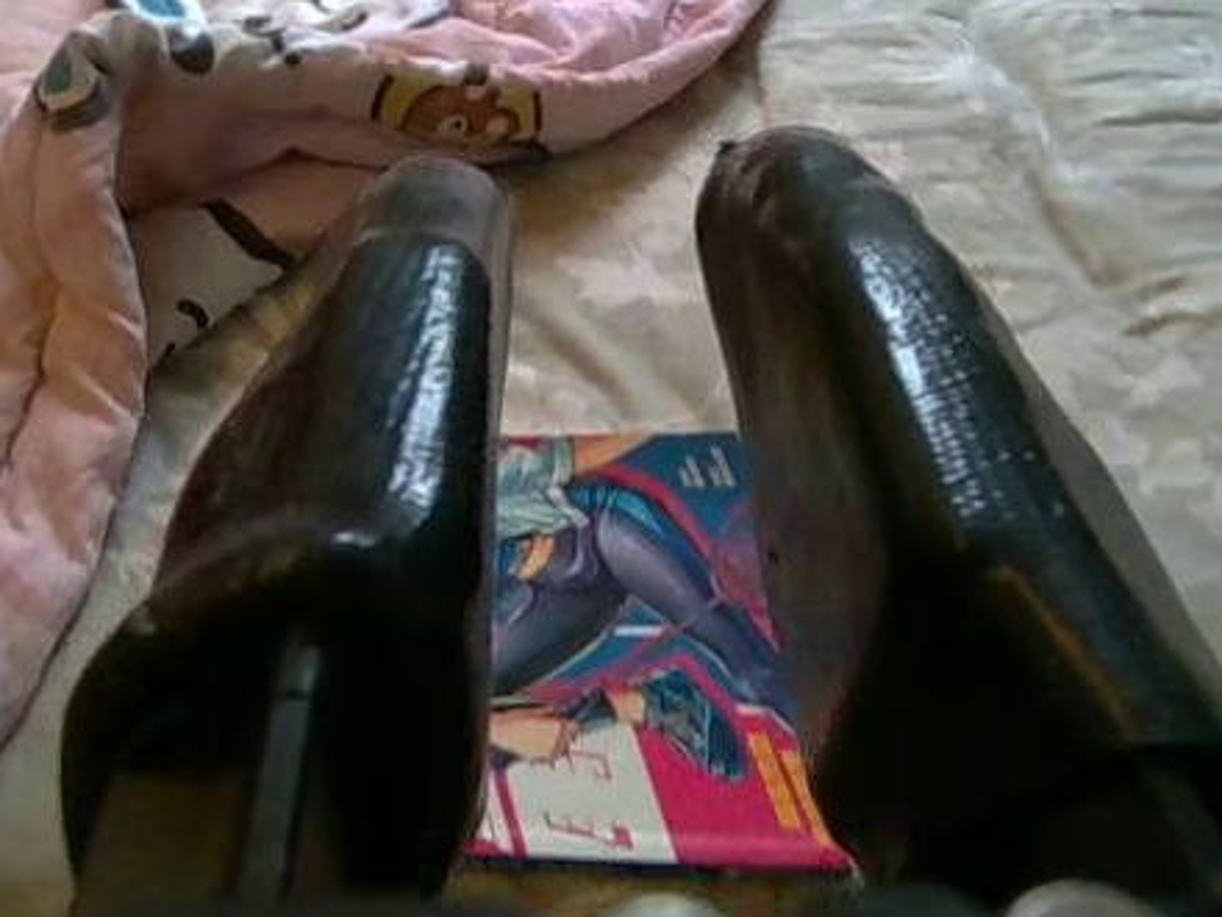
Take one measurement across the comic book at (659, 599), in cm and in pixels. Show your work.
True span ≈ 14.0 cm
Edges: (659, 437), (659, 862)
Apparent span = 862 − 437 = 425 px
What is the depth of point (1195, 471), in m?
0.41
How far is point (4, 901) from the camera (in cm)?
33.5
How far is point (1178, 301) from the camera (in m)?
0.46
